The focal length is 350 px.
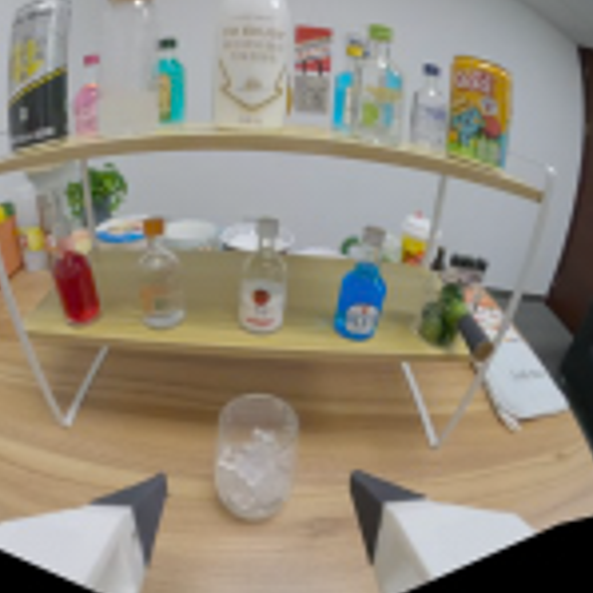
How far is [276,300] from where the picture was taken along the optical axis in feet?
0.943

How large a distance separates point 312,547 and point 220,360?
0.985ft

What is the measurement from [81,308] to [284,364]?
307 mm

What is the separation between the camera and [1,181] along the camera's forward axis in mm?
901

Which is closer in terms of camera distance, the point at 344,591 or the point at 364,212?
the point at 344,591

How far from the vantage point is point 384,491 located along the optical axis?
0.336ft

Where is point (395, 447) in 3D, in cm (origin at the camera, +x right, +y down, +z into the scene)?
(12.9, 18.5, 39.3)

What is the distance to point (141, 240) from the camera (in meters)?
0.619

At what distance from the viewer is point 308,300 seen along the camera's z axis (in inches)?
14.28

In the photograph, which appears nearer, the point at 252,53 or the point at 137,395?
the point at 252,53

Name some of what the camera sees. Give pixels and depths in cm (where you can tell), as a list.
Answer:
- wooden table (45, 431): 33.0 cm
- plain white wall (547, 73)

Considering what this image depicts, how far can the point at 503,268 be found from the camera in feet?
7.825

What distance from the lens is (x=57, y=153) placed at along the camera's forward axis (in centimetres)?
18.8

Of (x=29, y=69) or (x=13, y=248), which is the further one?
(x=13, y=248)

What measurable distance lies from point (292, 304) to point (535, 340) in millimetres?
2422

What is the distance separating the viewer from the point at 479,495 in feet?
1.076

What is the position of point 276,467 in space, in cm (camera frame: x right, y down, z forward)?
(-1.2, 12.8, 23.8)

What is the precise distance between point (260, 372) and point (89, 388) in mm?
248
